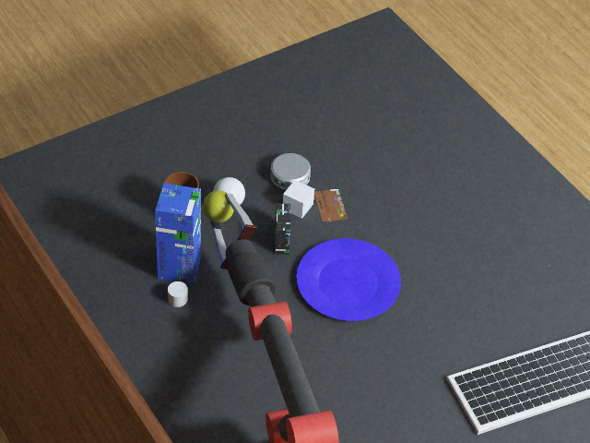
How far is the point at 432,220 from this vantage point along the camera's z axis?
271.2 cm

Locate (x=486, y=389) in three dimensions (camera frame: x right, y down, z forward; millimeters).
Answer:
(359, 316, 2417)

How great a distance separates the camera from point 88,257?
8.517ft

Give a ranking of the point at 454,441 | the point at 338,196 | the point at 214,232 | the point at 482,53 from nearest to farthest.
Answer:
the point at 454,441
the point at 214,232
the point at 338,196
the point at 482,53

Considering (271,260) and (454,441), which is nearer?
(454,441)

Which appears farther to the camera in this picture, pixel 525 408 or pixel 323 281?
pixel 323 281

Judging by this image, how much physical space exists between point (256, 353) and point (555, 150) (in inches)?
65.52

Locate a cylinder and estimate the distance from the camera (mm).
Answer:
[177,293], 2507 mm

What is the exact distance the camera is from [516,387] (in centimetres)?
242.5

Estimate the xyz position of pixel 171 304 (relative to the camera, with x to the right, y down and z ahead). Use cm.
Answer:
(-24.1, 16.2, 252.4)

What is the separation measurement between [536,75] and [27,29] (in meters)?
1.606

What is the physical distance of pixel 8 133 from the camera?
374.5 centimetres

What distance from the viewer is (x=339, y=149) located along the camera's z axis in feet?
9.299

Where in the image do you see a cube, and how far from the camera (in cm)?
(299,198), 266.7 cm

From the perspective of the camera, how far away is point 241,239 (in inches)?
97.88

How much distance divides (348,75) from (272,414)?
1056mm

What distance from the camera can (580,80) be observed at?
4032 mm

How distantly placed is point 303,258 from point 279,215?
100mm

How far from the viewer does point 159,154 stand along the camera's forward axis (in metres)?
2.793
